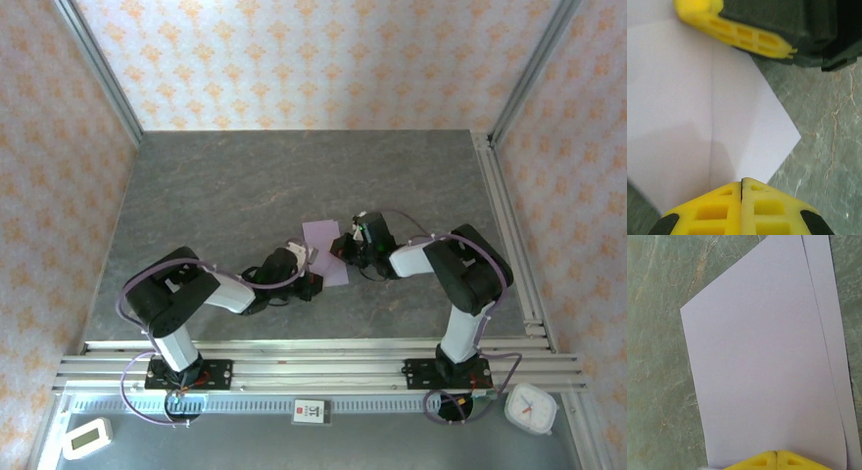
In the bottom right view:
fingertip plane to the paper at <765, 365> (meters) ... 0.031
